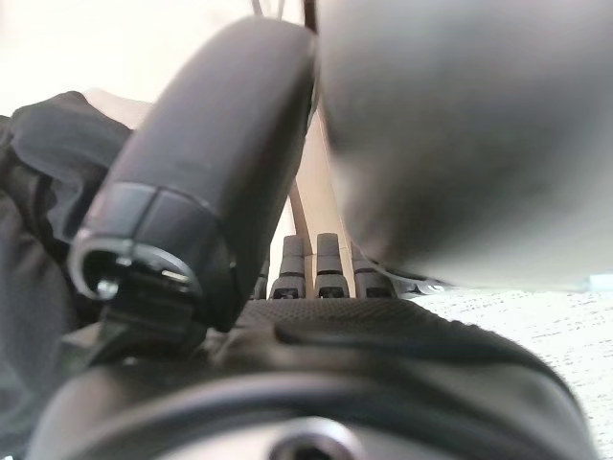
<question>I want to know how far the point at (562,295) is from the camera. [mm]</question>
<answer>491 mm</answer>
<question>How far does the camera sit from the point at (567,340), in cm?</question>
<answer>48.0 cm</answer>
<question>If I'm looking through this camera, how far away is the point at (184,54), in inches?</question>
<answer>19.0 in</answer>
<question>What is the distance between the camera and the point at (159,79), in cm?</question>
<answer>46.1 cm</answer>
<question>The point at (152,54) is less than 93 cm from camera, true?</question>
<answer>Yes</answer>
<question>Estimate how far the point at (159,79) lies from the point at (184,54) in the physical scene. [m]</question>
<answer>0.066 m</answer>
